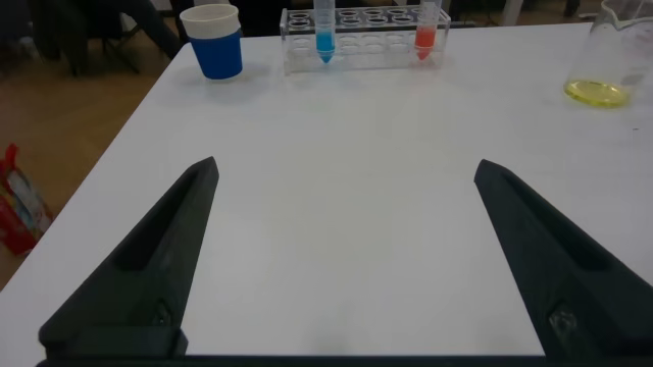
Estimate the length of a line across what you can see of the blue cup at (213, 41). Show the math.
Actual span ≈ 6.4 cm
Endpoints: (191, 45), (239, 37)
Span in the image = √((239 - 191)² + (45 - 37)²) = 49 px
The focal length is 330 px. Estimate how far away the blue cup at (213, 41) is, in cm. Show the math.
Depth = focal length × actual span / span in the image = 330 × 6.4 / 49 = 43.1 cm
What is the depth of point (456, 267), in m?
0.248
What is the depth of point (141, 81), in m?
2.011
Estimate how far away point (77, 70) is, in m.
2.015
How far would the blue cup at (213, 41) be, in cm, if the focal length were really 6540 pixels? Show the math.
Depth = focal length × actual span / span in the image = 6540 × 6.4 / 49 = 854.2 cm
